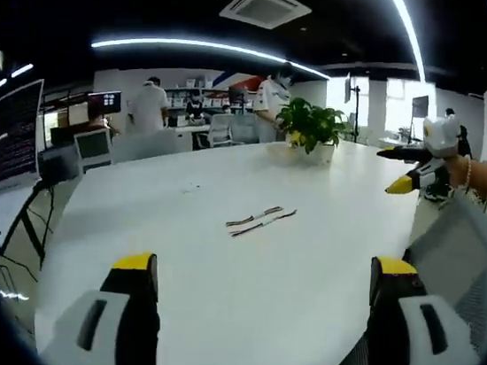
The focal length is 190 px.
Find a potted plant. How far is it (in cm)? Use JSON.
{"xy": [314, 128], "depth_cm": 83.0}
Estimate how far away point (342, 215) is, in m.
0.446
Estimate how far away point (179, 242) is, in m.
0.319
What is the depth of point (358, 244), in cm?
33.3
